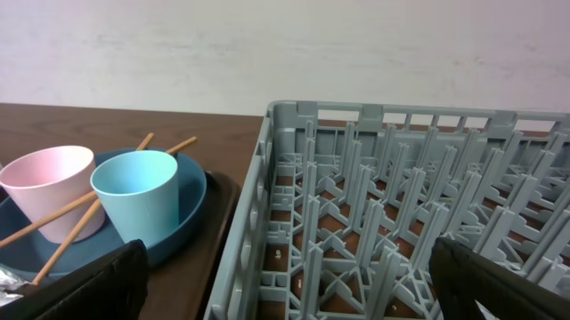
Along the tool axis, the brown tray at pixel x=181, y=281 sits beyond the tool tip by 5.0 inches.
Relative to the gripper, the brown tray is on the left.
According to the wrist camera, the brown tray sits relative to the claw's center line at 5.8 inches down.
